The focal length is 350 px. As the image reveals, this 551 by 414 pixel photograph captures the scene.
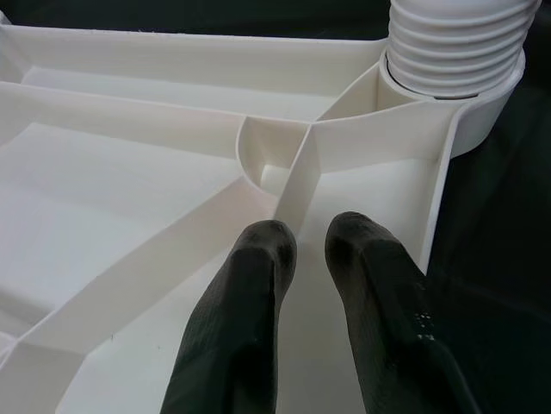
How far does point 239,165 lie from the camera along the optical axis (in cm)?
15.0

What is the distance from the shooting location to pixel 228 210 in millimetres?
148

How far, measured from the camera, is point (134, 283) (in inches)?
5.56

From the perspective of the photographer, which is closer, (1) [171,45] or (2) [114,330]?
(2) [114,330]

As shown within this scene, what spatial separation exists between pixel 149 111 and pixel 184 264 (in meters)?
0.089

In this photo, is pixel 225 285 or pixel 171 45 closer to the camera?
pixel 225 285

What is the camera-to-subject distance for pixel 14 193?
0.740 ft

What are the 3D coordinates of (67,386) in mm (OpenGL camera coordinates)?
(-83, -72, -138)

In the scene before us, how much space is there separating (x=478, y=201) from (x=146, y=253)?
140mm

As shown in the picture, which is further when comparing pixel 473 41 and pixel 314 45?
pixel 314 45

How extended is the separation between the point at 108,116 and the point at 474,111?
0.193m

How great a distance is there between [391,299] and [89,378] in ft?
0.440

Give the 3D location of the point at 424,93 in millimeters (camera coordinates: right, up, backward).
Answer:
(59, 45, -139)

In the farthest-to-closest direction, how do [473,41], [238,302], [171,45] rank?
[171,45] → [473,41] → [238,302]

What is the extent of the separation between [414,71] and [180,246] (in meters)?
0.116

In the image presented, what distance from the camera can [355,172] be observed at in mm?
166

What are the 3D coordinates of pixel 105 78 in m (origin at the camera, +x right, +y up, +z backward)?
(-0.132, 0.098, -0.266)

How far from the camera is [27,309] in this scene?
16.2cm

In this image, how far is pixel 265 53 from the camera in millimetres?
192

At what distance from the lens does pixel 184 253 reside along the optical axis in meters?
0.145

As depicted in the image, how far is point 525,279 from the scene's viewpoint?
0.129 metres

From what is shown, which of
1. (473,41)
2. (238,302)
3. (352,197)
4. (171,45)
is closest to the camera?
(238,302)

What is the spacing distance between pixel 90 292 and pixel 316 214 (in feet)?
0.325
